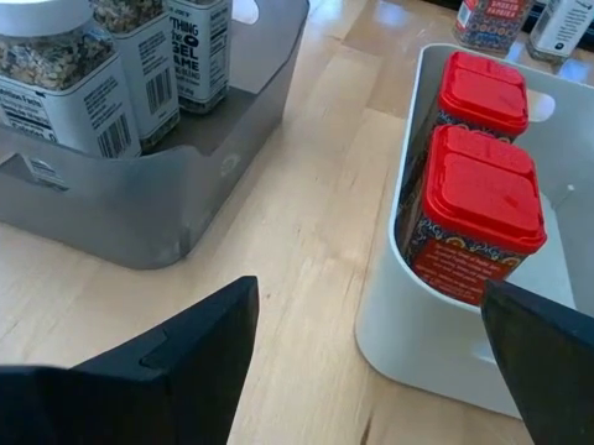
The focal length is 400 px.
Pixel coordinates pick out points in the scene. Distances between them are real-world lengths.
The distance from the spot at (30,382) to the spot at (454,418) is 188mm.
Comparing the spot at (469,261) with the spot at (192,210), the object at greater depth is the spot at (192,210).
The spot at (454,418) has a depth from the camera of 178mm.
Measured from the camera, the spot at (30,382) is 37mm away.
